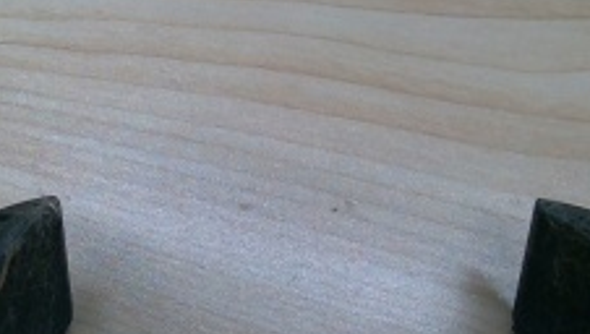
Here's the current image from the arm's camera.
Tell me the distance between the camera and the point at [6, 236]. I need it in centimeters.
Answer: 6.6 cm
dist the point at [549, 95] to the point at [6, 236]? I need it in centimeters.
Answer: 11.4 cm
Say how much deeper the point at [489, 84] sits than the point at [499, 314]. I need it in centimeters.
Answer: 2.8 cm
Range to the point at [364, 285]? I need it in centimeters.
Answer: 10.4 cm
